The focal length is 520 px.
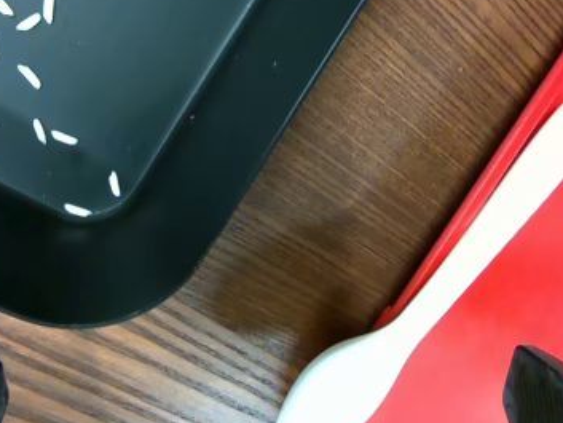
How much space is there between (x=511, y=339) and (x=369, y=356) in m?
0.085

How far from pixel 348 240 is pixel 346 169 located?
0.024 metres

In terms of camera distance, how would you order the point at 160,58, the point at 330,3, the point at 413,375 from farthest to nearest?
the point at 413,375 → the point at 160,58 → the point at 330,3

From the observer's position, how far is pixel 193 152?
5.12 inches

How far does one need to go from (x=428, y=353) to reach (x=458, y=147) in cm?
7.7

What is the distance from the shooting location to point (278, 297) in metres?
0.169

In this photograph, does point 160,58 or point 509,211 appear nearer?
point 160,58

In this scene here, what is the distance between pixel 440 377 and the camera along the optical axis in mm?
201

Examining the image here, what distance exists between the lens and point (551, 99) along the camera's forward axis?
0.586 feet

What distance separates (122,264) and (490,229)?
11.3 centimetres

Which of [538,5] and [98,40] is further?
[538,5]

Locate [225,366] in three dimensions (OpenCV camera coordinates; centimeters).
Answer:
(-1.8, 5.0, 17.0)

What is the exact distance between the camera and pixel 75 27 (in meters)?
0.125

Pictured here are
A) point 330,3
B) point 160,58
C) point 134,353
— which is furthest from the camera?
point 134,353

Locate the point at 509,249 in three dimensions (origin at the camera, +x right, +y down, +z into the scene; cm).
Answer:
(8.3, 1.4, 19.3)

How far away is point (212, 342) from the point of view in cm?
16.6

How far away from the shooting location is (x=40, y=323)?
101 millimetres

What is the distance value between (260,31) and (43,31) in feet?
0.176

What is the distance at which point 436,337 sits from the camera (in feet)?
0.638

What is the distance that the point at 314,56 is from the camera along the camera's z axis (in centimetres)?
10.5

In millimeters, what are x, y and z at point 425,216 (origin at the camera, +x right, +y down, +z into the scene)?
(49, 1, 179)

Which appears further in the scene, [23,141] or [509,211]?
[509,211]

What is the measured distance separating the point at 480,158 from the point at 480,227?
0.090 ft
